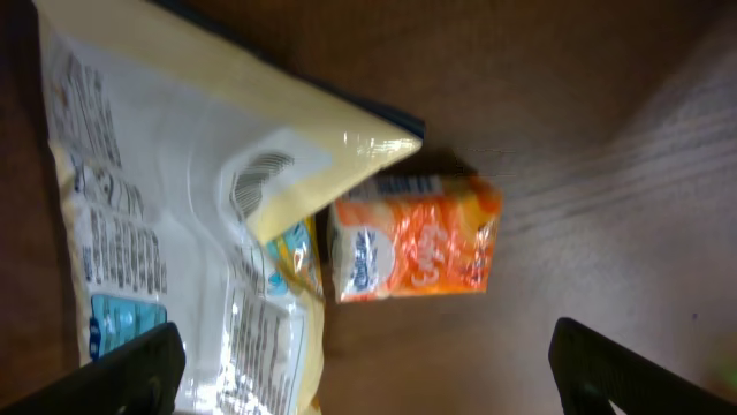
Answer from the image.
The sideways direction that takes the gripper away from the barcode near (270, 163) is right.
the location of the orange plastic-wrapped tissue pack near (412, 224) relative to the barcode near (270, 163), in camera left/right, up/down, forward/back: 48 millimetres to the right, 20 millimetres down and 48 millimetres forward
